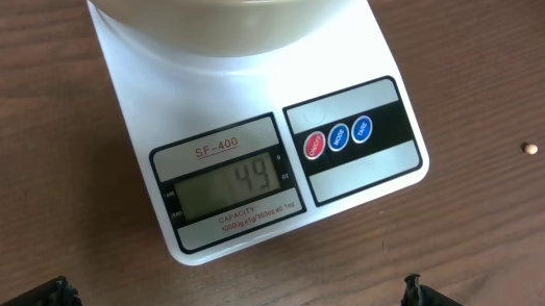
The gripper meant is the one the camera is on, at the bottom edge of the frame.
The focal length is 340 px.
Question: From the jaws, how far left or right is the white scale located at (275, 132)?
Answer: right by 0.018 m

Question: From what the wrist cam shows, up or down to be dead-on the white scale located at (275, 132)?
Answer: up

Question: 0.16 m forward along the gripper axis — would that still leave it short of the white scale located at (275, 132)?
Answer: no

